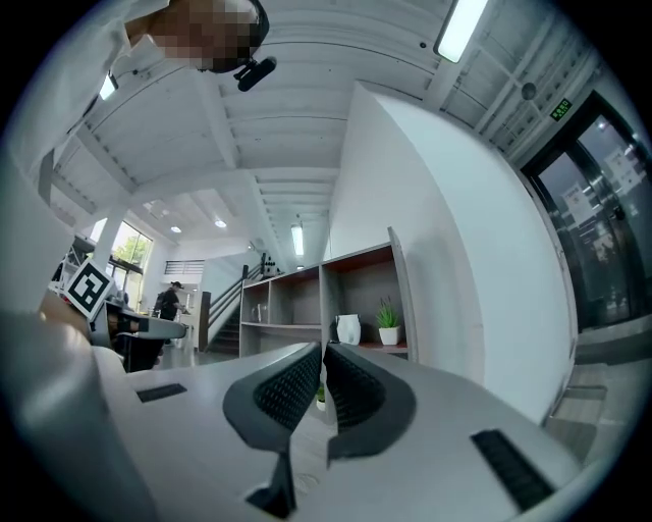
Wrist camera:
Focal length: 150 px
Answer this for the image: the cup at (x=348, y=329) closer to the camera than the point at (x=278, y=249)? Yep.
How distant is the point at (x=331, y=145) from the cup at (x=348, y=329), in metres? 1.89
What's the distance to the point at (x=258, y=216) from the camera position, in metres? 2.44
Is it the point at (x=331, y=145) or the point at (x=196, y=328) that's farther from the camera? point at (x=196, y=328)
